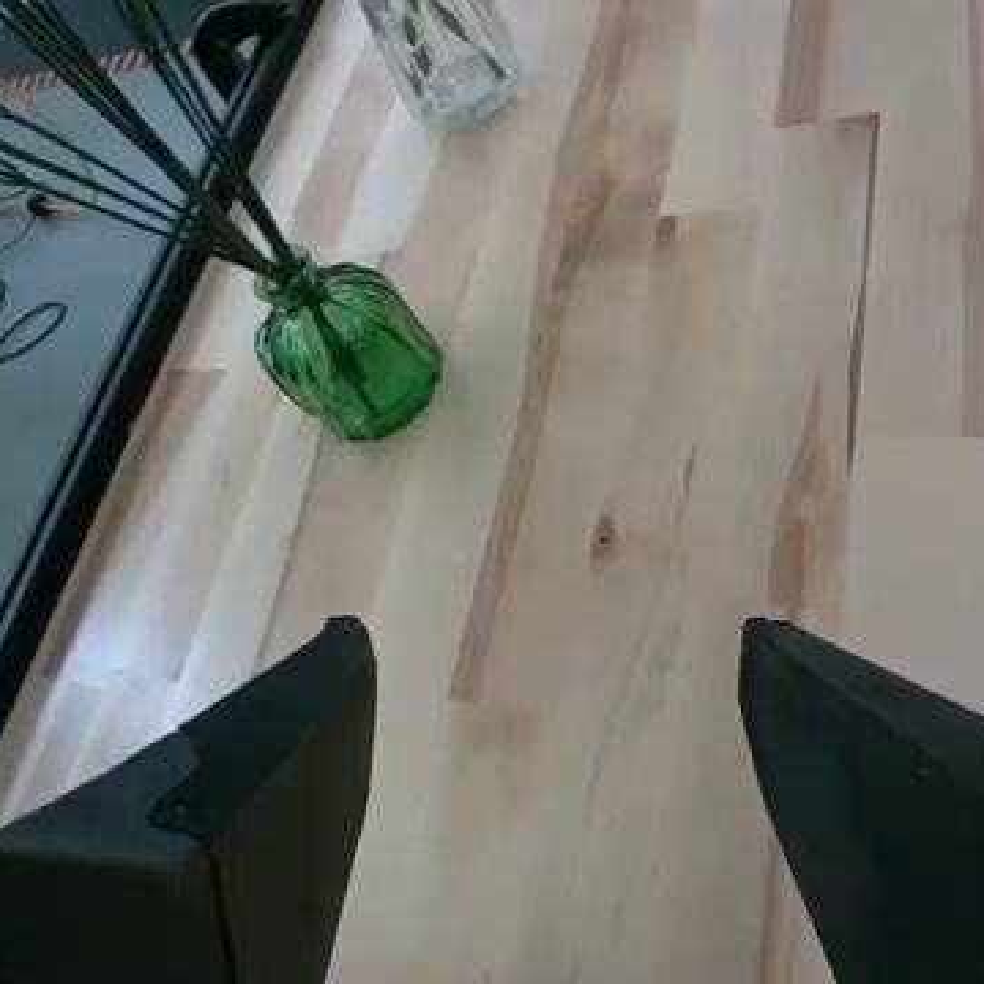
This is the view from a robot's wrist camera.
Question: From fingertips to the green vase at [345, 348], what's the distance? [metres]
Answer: 0.28 metres

